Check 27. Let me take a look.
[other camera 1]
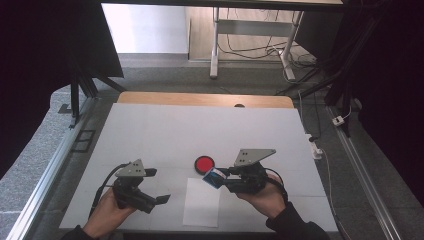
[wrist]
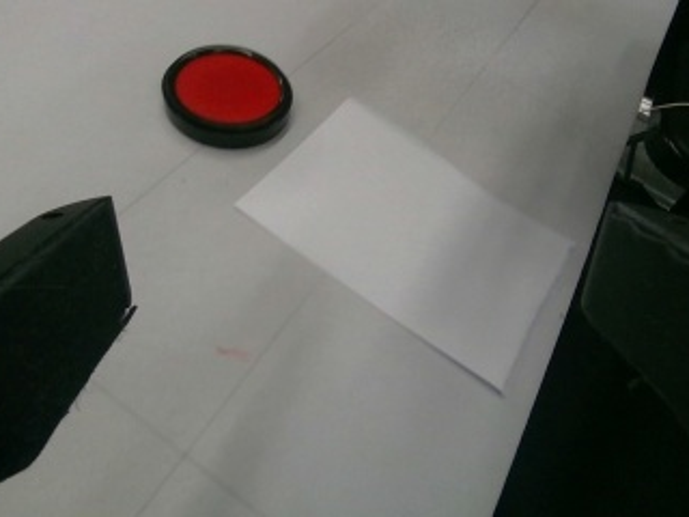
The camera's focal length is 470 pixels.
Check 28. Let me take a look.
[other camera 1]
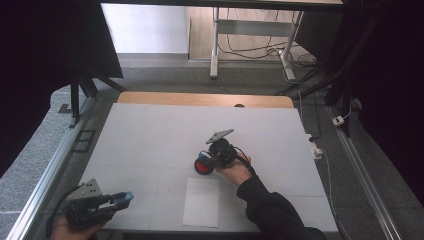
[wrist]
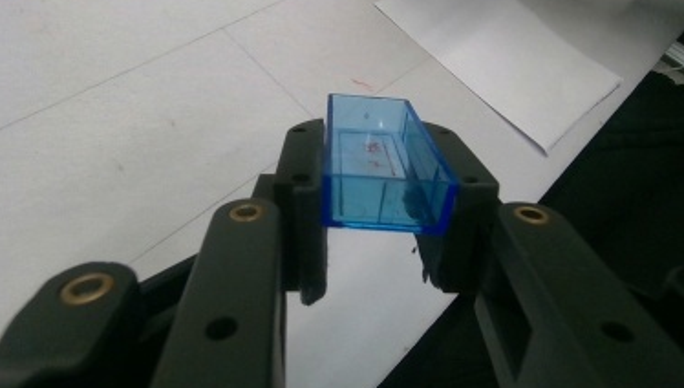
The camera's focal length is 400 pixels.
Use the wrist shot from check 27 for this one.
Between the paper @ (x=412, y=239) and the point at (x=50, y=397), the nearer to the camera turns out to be the point at (x=50, y=397).
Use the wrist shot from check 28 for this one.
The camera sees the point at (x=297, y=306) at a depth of 17 centimeters.
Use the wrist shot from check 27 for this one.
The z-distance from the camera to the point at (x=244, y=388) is 18 centimeters.
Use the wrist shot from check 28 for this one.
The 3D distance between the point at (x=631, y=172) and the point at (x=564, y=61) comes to 9 centimeters.
